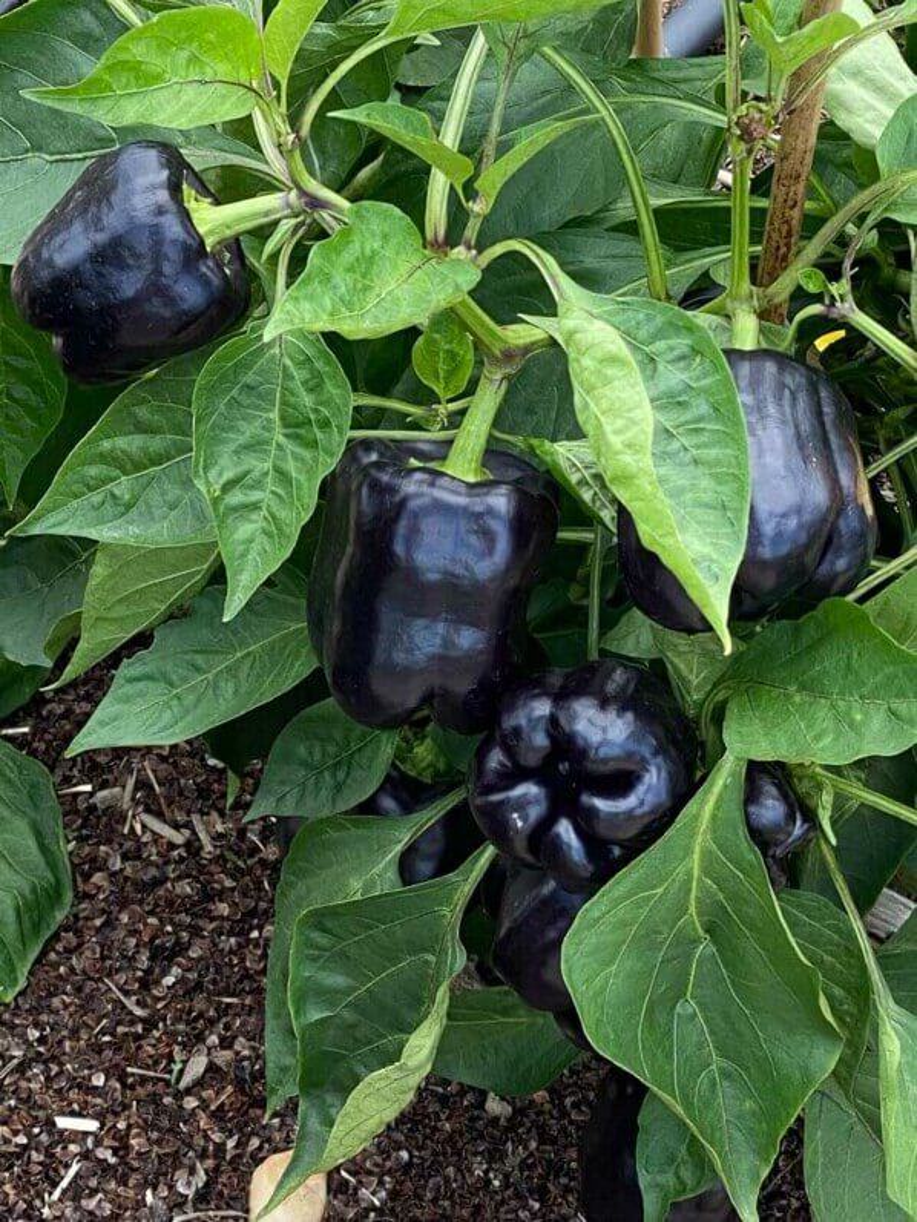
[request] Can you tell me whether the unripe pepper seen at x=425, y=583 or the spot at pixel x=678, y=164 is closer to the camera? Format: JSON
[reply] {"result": "unripe pepper seen at x=425, y=583"}
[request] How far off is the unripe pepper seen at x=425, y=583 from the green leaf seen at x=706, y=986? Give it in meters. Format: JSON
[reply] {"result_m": 0.158}
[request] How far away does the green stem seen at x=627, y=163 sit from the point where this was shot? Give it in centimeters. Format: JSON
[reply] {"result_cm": 73.3}
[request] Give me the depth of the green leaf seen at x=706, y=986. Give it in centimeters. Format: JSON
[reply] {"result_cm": 73.2}
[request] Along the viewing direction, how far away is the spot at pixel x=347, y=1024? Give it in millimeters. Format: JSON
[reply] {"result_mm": 833}
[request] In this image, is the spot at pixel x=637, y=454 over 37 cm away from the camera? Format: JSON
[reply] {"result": true}
